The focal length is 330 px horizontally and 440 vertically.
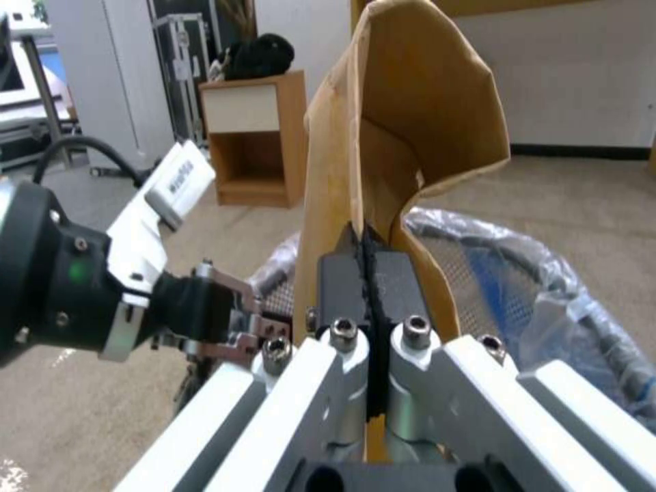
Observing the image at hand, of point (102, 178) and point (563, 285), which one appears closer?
point (563, 285)

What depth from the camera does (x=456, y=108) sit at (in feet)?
0.54

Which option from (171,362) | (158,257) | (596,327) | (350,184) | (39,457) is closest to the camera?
(350,184)

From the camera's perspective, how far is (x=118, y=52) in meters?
1.84

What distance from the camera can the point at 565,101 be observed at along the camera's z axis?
5.456ft

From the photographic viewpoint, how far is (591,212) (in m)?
1.24

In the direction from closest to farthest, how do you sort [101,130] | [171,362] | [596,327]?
[596,327] → [171,362] → [101,130]

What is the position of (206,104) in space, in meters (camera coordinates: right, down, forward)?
(-0.541, -0.466, 1.460)

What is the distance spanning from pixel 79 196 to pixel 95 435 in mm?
1671

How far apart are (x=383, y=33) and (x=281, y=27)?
2300 millimetres

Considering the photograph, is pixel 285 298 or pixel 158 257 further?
pixel 285 298

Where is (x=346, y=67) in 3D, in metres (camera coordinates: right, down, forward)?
(0.007, -0.055, 0.136)

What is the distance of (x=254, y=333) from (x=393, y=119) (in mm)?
132

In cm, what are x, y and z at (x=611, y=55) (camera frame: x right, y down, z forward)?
(132.2, -66.7, 154.6)

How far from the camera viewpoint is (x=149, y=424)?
2.300ft

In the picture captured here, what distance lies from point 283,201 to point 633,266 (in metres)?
1.24

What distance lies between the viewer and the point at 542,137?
1741mm

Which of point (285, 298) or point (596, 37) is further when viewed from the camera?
point (596, 37)

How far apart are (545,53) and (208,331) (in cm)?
200.9

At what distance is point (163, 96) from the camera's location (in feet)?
7.00

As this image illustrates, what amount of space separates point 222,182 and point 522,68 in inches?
62.47

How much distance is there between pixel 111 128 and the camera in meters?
2.03

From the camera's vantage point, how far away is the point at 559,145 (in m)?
1.72
